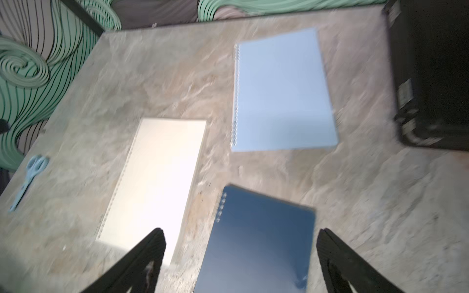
If you faced the camera, which of your ears, left or right, would be farther from the cream notebook?

left

Would turning the camera to the right make the cream notebook drift toward the edge of the frame?

yes

